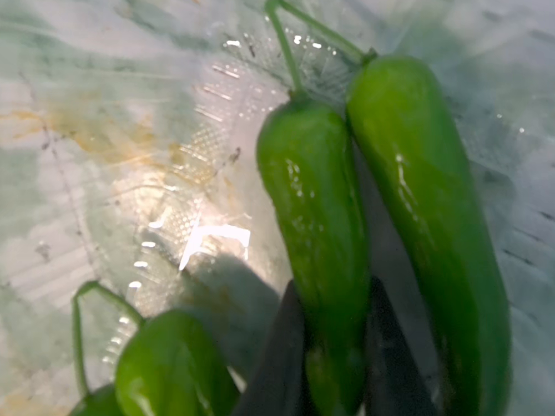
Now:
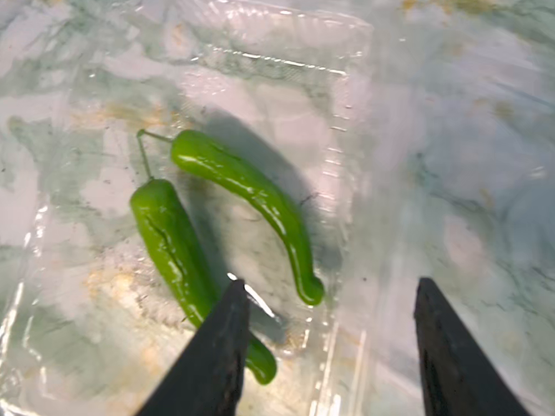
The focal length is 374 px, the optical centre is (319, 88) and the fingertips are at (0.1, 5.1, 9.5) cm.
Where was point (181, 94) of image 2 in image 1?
[197, 109]
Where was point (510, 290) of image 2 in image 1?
out of view
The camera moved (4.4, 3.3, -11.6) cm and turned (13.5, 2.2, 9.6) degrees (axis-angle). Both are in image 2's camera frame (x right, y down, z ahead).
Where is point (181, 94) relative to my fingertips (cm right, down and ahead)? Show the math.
Match in image 1: (197, 109)
Lens distortion: small
Corrected for the turn = (197, 109) rotated by (-13.5, -2.2, -9.6) degrees = (188, 224)
Disparity in y = 224 − 94 = 130 px
Pixels from centre = 224 − 88 = 136 px
Depth = (focal length × move down − pixels from centre × move ahead) / disparity = (374 × 3.3 − 136 × (-11.6)) / 130 = (1234.2 − (-1577.6)) / 130 = 2811.8 / 130 = 21.6 cm
Right of the camera = (x − centre x) × depth / focal length = (181 − 319) × 21.6 / 374 = -8.0 cm
Down from the camera = (y − centre y) × depth / focal length = (94 − 88) × 21.6 / 374 = 0.3 cm
Offset = (right, down, depth) − fingertips = (-8.0, 0.3, 21.6) − (0.1, 5.1, 9.5) = (-8.1, -4.8, 12.1) cm
Is that point where the fingertips would close? no
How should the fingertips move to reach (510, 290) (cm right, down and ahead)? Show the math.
Match in image 1: out of view, so can't triangulate
Depth ≈ 18.0 cm
Right of the camera ≈ 9.2 cm
Down from the camera ≈ 9.1 cm
Offset = (right, down, depth) − fingertips = (9.2, 9.1, 18.0) − (0.1, 5.1, 9.5) = (9.1, 4.0, 8.5) cm
Is that point where the fingertips would close? no
